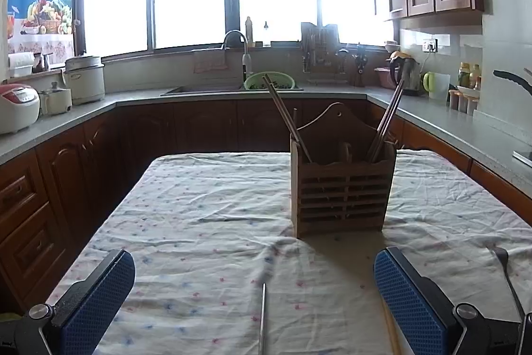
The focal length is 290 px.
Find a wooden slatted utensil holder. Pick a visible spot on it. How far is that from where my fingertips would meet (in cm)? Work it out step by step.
Where the fingertips would meet: pixel (251, 242), depth ≈ 13.1 cm
Wooden slatted utensil holder: pixel (338, 193), depth ≈ 38.8 cm
Forward = object depth − fingertip depth = 38.8 − 13.1 = 25.7 cm
Right of the fingertips ≈ 11.9 cm
Down from the fingertips ≈ 0.3 cm
Straight-line distance = √(forward² + right² + down²) = √(25.7² + 11.9² + 0.3²) = 28.3 cm
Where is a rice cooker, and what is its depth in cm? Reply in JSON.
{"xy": [84, 79], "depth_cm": 149.8}
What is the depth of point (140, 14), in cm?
199.7
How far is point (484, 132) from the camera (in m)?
0.751
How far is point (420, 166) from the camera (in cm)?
63.4
